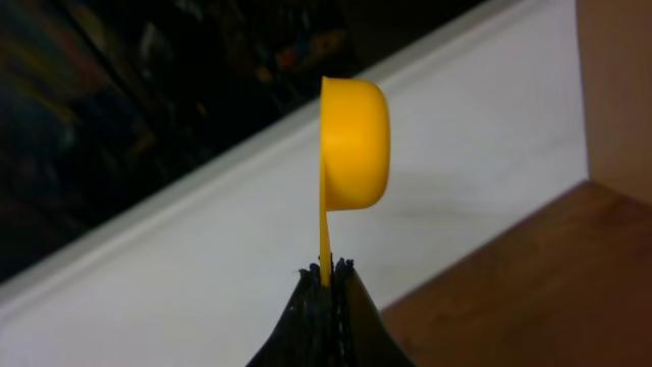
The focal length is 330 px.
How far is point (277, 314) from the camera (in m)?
0.525
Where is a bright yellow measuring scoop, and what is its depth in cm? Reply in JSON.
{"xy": [354, 163], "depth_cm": 10.8}
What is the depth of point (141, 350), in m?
0.473
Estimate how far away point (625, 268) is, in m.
0.484
